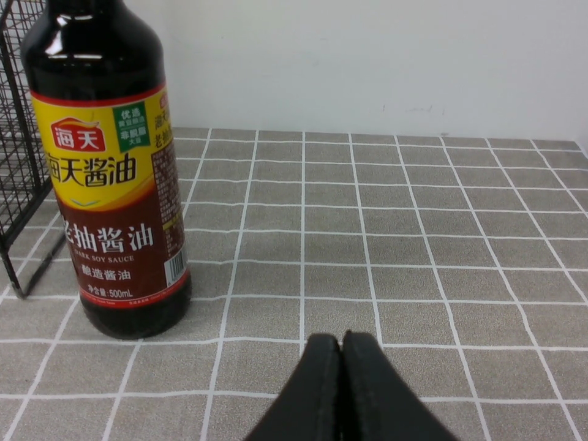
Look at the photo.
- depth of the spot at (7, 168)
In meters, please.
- It's about 0.491 meters away.
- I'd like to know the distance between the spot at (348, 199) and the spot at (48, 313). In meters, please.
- That's roughly 0.258 meters.
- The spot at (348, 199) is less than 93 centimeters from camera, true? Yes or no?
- Yes.
